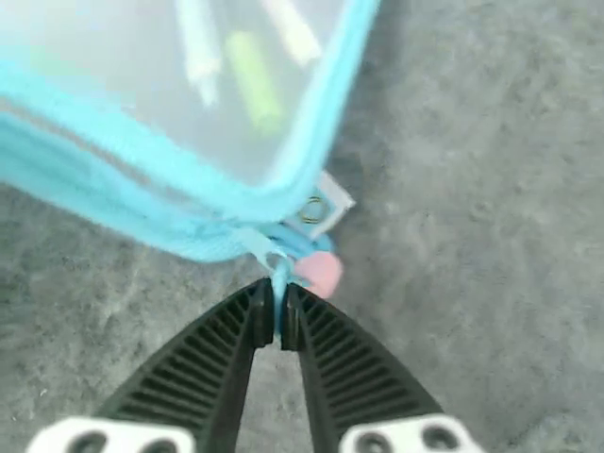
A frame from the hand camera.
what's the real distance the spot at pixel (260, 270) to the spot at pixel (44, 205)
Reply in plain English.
The Euclidean distance from the spot at pixel (260, 270) to the spot at pixel (44, 205) measures 0.099 m.
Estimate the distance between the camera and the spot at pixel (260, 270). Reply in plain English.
The z-distance from the camera to the spot at pixel (260, 270) is 0.191 m.
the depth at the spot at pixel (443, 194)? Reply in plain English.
The spot at pixel (443, 194) lies at roughly 0.204 m from the camera.
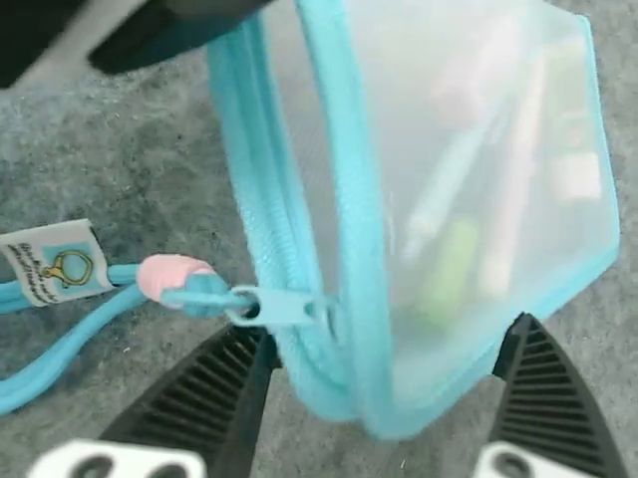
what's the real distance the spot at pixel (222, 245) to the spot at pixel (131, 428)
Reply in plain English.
The Euclidean distance from the spot at pixel (222, 245) to the spot at pixel (131, 428) measures 0.112 m.
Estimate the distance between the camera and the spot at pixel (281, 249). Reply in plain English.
The z-distance from the camera to the spot at pixel (281, 249) is 0.109 m.
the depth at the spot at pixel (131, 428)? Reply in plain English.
The spot at pixel (131, 428) lies at roughly 0.080 m from the camera.
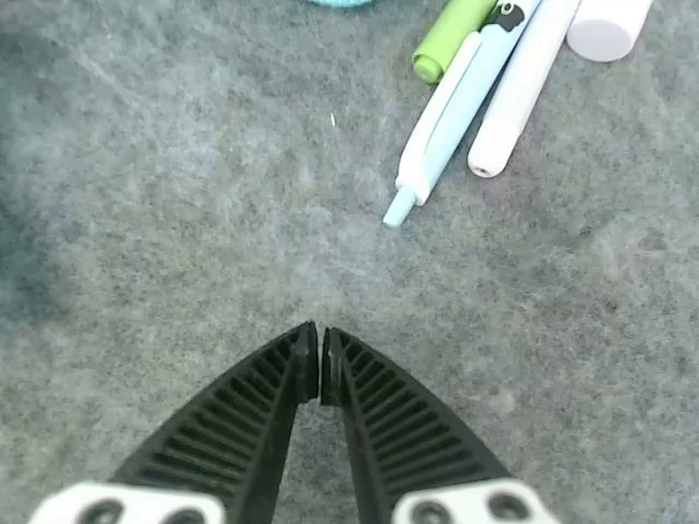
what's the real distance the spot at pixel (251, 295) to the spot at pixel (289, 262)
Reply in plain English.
The Euclidean distance from the spot at pixel (251, 295) to the spot at pixel (289, 262) measures 0.014 m.
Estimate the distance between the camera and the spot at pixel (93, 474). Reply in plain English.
The z-distance from the camera to the spot at pixel (93, 474) is 0.124 m.
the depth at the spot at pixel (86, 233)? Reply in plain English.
The spot at pixel (86, 233) lies at roughly 0.128 m from the camera.
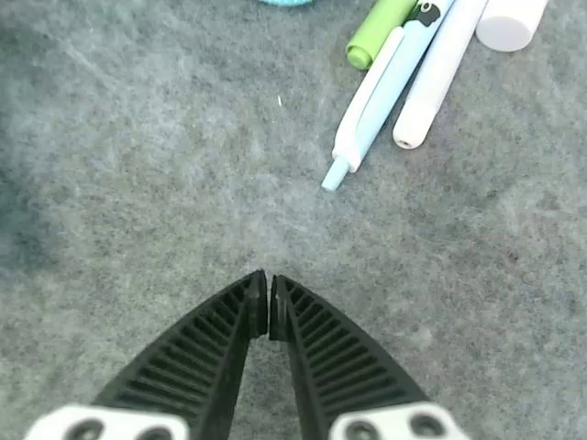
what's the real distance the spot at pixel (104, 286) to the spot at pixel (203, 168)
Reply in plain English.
The Euclidean distance from the spot at pixel (104, 286) to the spot at pixel (203, 168) measures 0.048 m.
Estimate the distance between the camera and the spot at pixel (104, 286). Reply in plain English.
The z-distance from the camera to the spot at pixel (104, 286) is 0.128 m.
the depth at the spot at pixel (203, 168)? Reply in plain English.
The spot at pixel (203, 168) lies at roughly 0.136 m from the camera.
